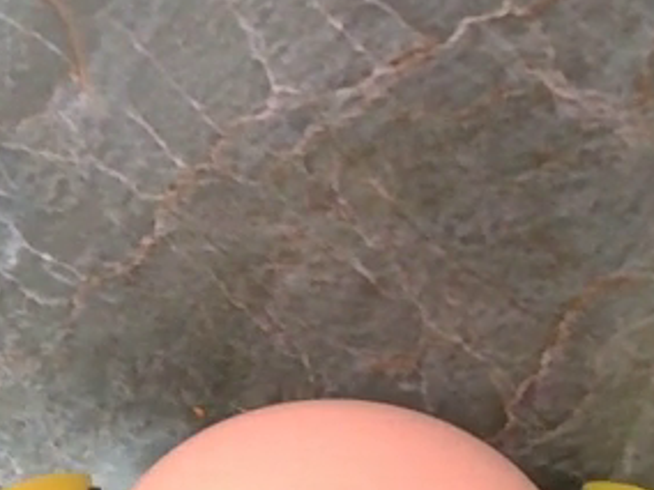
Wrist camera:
Input: Could you estimate how far the point at (x=523, y=251) is from the camera?
Output: The picture puts the point at (x=523, y=251) at a depth of 86 millimetres.
Input: Could you estimate how far the point at (x=454, y=394) is from the camera?
Output: The picture puts the point at (x=454, y=394) at a depth of 94 millimetres.
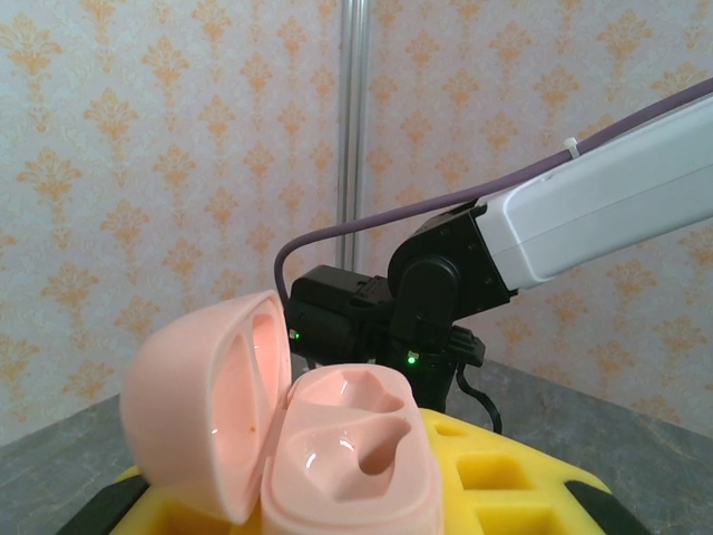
Input: Could you estimate how far the point at (x=418, y=396) is from the camera?
Output: The picture puts the point at (x=418, y=396) at a depth of 293 millimetres.
Input: Could you estimate how far the case seen at (x=344, y=447) is from the camera?
Output: The picture puts the case seen at (x=344, y=447) at a depth of 63 millimetres.
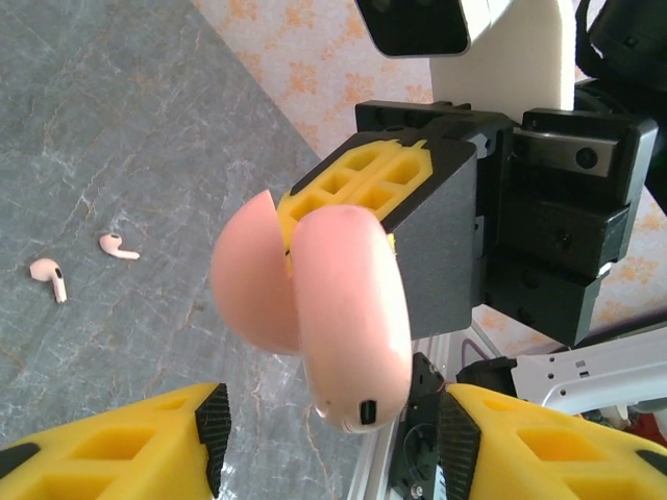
Input: Could you estimate how far the pink charging case seen at (x=349, y=314) is from the camera?
Output: The picture puts the pink charging case seen at (x=349, y=314) at a depth of 70 millimetres.
Input: Could you estimate how far the point at (x=635, y=229) is from the camera?
Output: The picture puts the point at (x=635, y=229) at a depth of 624 millimetres.
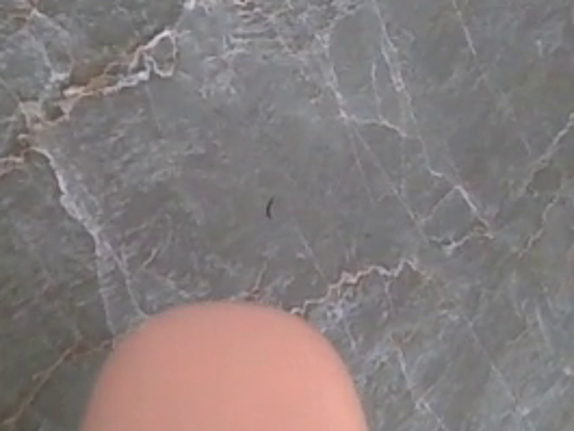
Input: Could you estimate how far the point at (x=527, y=198) is from the camera?
Output: The picture puts the point at (x=527, y=198) at a depth of 182 millimetres.
Input: Could you estimate how far the point at (x=79, y=24) is from the camera?
Output: The picture puts the point at (x=79, y=24) at a depth of 111 millimetres.
